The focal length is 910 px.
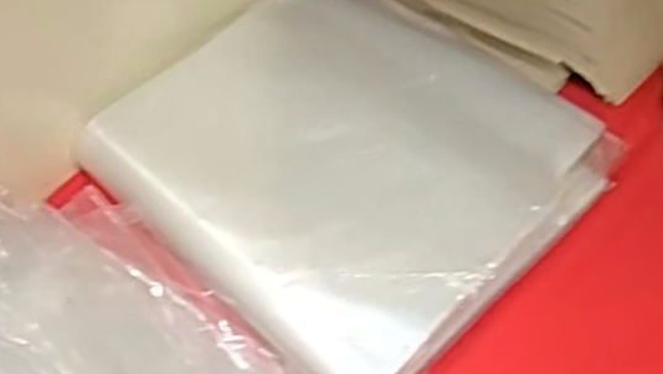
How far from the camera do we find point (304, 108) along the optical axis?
1.820ft

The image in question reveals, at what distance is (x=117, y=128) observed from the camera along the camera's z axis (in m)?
0.540

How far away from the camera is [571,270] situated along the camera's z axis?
0.513 meters

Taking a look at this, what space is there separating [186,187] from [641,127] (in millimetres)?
278

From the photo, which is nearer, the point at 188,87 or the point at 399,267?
the point at 399,267

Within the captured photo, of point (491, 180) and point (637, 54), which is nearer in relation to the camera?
point (491, 180)

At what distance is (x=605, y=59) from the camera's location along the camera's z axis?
555 mm

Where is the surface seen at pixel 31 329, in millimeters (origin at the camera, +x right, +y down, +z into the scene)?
(-133, 63, 410)

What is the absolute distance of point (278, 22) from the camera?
23.53 inches

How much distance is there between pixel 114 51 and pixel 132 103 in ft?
0.112

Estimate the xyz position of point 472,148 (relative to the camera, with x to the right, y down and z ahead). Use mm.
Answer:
(84, -23, 540)

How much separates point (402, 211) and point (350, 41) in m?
0.134

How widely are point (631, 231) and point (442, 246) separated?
0.387 ft

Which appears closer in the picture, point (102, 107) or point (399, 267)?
point (399, 267)

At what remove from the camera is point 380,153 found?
0.538m

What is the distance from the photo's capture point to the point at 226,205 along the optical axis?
1.679ft

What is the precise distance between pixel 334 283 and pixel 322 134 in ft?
0.347

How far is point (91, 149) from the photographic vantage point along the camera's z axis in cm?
53.7

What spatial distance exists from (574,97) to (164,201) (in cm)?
26.4

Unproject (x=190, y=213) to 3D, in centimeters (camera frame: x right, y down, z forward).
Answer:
(-7.8, 1.4, 50.7)

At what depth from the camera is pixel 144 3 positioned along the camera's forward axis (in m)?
0.535
